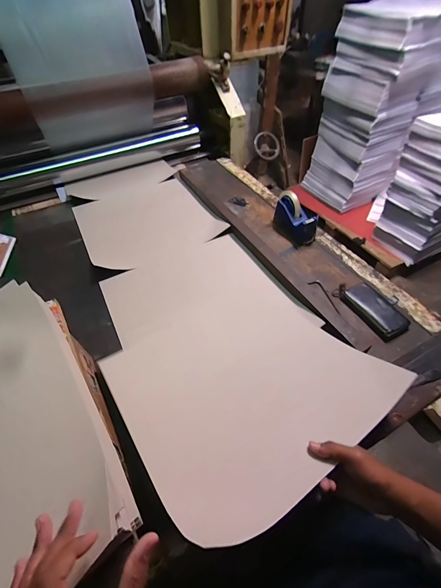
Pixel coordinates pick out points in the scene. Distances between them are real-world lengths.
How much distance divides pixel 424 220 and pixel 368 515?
1.780m

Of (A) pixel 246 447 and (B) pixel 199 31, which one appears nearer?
(A) pixel 246 447

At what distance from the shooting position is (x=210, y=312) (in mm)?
787

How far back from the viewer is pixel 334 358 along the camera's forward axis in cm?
61.5

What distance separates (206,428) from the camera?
740 mm

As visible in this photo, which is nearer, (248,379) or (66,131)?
(248,379)

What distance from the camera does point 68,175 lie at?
120.4 cm

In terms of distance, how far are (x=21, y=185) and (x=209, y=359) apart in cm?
107.0

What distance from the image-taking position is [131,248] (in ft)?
2.960

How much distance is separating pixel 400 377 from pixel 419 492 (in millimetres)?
192

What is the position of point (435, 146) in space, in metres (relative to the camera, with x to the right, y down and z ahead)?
(1.125, -0.770, 1.475)

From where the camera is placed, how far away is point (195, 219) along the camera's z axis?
0.975 metres

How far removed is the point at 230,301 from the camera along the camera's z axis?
761 millimetres

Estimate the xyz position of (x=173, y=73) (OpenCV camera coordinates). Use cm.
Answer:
(-18.3, -85.5, 109.6)

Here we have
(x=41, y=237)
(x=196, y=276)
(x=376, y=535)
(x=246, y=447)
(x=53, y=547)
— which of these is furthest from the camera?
(x=41, y=237)

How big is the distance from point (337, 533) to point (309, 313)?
16.64 inches

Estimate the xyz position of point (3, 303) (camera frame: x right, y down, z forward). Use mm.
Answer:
(-429, 18, 559)

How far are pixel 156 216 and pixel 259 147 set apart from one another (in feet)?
1.963

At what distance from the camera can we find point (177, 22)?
4.199ft

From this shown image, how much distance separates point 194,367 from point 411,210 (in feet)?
5.710

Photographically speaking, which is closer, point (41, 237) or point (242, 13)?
point (41, 237)

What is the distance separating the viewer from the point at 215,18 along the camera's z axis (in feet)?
3.780

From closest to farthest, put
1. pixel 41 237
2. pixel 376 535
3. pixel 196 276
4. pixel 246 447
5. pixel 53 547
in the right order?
pixel 53 547, pixel 376 535, pixel 246 447, pixel 196 276, pixel 41 237
